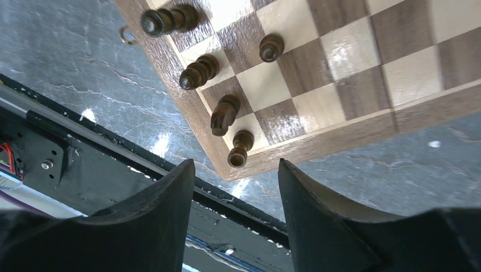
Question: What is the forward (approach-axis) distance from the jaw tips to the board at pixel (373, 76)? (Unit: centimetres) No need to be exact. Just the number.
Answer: 5

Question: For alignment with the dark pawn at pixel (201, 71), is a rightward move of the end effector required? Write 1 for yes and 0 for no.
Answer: 0

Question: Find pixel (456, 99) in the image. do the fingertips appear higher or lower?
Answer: lower

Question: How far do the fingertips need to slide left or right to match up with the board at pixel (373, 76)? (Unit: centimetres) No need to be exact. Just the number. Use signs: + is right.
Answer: 9

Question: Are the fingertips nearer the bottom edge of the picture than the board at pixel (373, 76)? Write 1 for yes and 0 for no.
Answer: 1

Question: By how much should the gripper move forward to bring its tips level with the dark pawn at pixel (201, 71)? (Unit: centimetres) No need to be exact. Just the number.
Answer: 4

